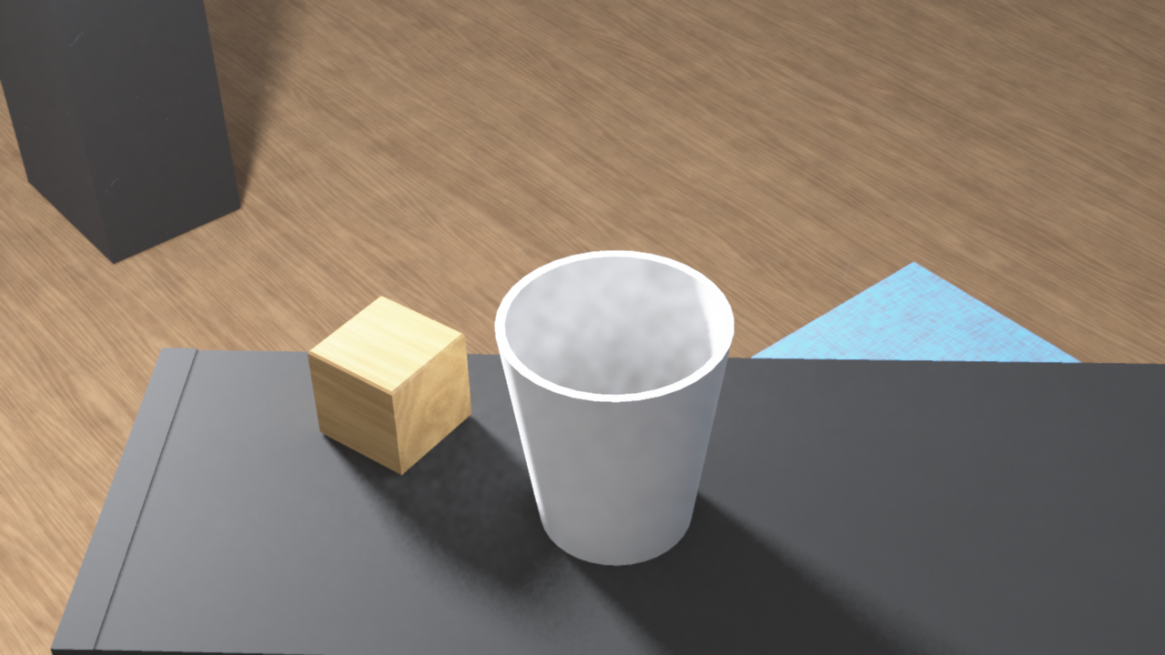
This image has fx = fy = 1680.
* **the cup near (x=614, y=446) range from camera:** 0.537 m.
* **the cube near (x=390, y=384) vs the surface at (x=986, y=252) farther:** The surface at (x=986, y=252).
* **closest to lens, the surface at (x=673, y=593) or the surface at (x=128, y=398):** The surface at (x=673, y=593).
* **dist the cup near (x=614, y=446) to the cube near (x=390, y=384):** 0.102 m.
* **closer one (the surface at (x=789, y=165), the surface at (x=753, y=566)):** The surface at (x=753, y=566).
* **the surface at (x=424, y=642) depth:** 0.560 m.
